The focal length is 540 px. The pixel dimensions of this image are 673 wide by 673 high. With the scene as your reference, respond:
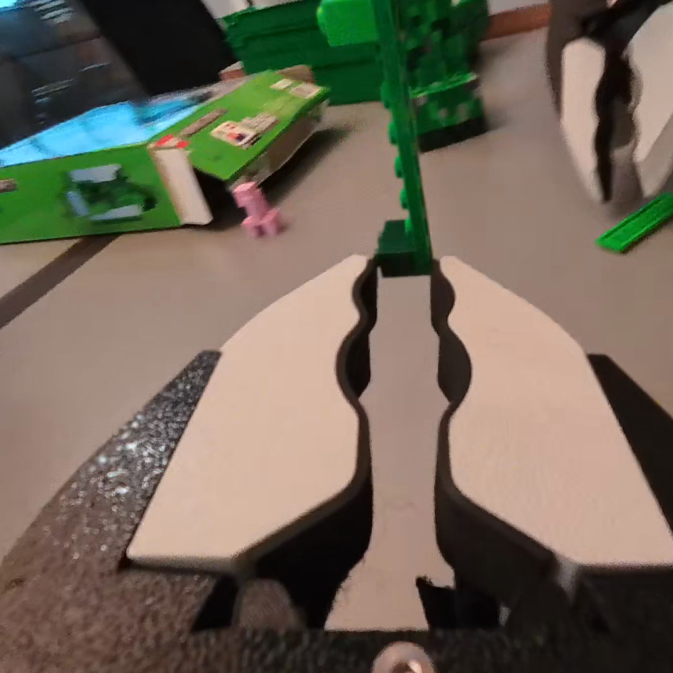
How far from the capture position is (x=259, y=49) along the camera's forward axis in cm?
70.5

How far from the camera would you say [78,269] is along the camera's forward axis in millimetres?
477

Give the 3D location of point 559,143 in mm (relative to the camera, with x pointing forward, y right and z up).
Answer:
(410, 182, 158)

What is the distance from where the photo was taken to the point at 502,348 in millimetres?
94

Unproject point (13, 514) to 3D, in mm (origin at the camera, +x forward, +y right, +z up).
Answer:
(260, -137, -75)

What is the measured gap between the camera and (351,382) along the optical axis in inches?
4.01

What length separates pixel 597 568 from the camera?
0.061 m

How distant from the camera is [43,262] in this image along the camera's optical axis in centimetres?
52.1

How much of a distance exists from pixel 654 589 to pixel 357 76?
691 millimetres

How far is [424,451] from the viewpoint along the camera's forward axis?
0.700ft

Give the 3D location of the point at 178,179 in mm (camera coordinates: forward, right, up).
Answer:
(445, -124, 129)

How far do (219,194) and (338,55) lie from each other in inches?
11.55

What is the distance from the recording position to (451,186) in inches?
15.94

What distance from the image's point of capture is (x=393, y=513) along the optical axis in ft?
0.645
